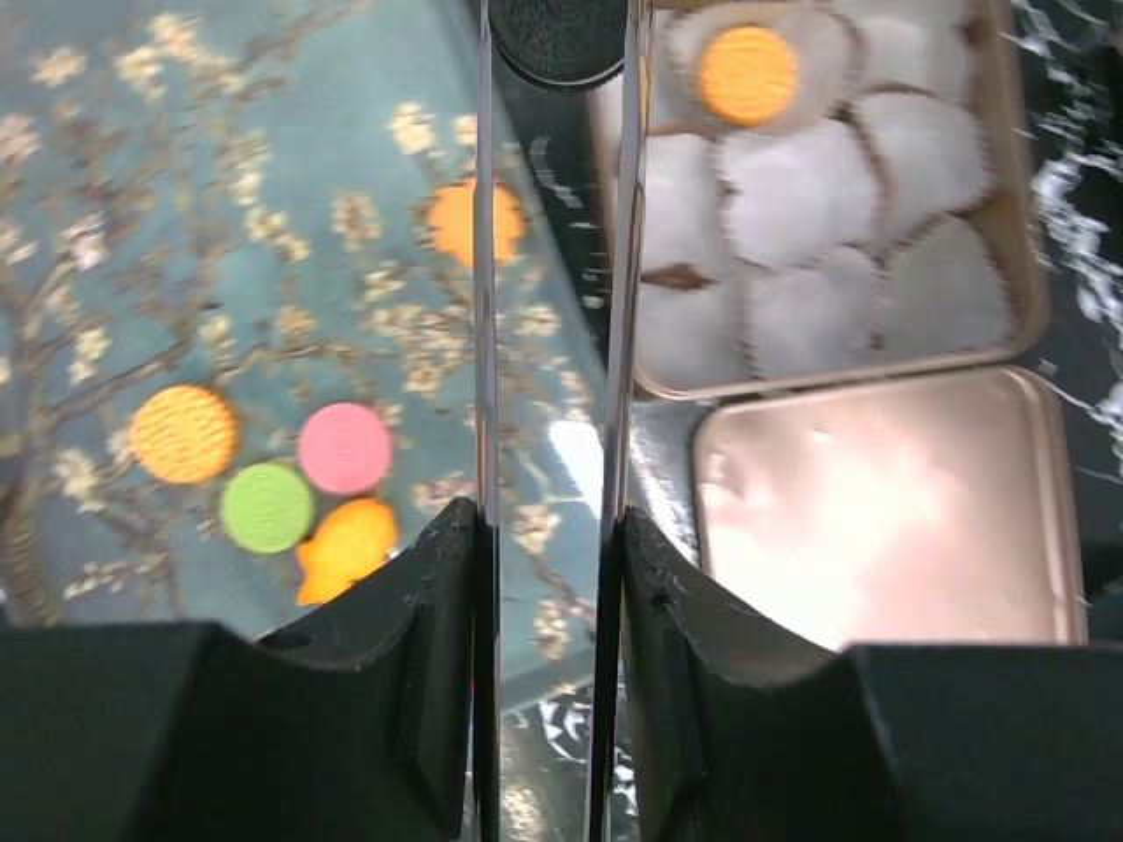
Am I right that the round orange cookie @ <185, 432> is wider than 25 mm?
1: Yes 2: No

1

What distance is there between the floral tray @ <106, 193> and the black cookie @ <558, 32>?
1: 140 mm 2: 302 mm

2

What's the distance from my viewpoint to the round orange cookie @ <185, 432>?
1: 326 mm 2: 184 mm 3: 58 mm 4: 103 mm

1

